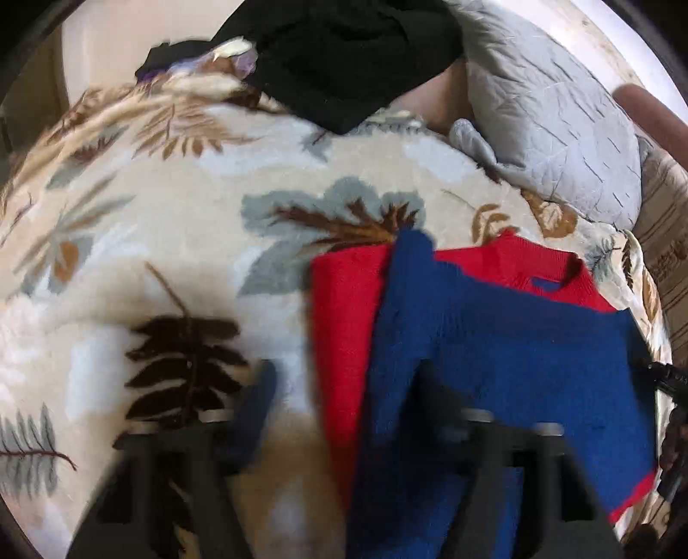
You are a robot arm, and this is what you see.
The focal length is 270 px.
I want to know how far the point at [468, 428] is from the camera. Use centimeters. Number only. 6.8
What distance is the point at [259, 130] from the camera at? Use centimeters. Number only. 23.1
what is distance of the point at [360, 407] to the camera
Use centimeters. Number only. 9.8
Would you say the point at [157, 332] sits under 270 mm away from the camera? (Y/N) Y
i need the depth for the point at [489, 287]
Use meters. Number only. 0.161
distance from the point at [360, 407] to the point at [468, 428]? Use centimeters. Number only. 4.4
